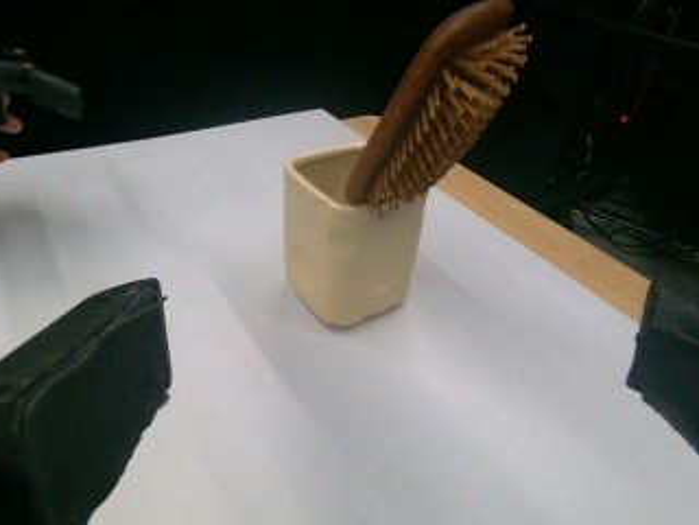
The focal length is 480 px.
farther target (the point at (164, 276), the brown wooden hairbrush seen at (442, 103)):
the point at (164, 276)
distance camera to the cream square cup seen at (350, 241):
30.4 centimetres
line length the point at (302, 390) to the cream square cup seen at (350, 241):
10.4 centimetres
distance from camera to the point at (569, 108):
146.0 centimetres
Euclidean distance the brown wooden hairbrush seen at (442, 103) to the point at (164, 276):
27.4 centimetres
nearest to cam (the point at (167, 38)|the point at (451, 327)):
the point at (451, 327)
